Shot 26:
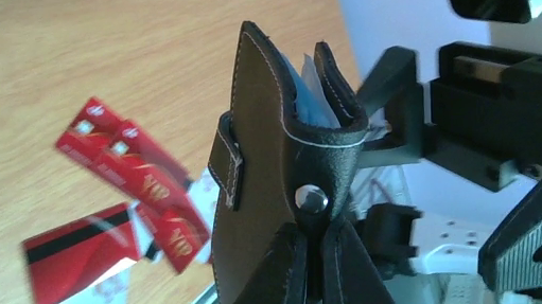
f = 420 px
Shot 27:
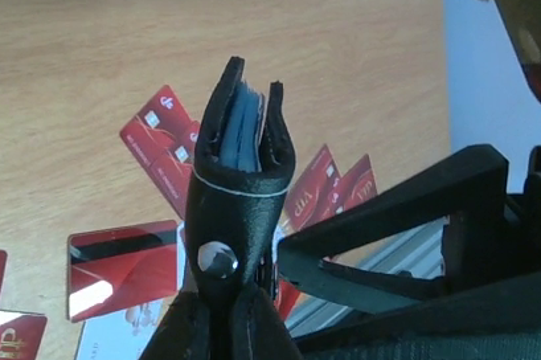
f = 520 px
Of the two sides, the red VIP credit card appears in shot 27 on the left.
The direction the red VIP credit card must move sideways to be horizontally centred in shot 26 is right.
